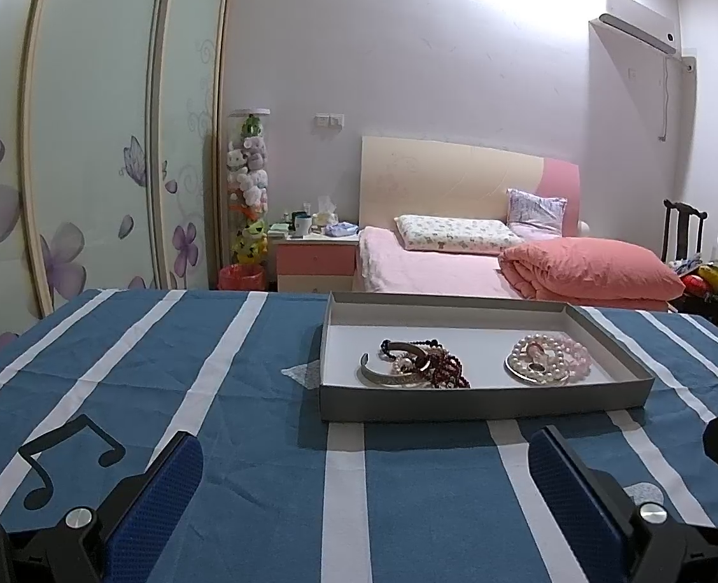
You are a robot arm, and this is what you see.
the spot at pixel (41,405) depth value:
0.27m
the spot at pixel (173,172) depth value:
1.60m
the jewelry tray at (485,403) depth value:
0.29m
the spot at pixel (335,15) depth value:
1.96m
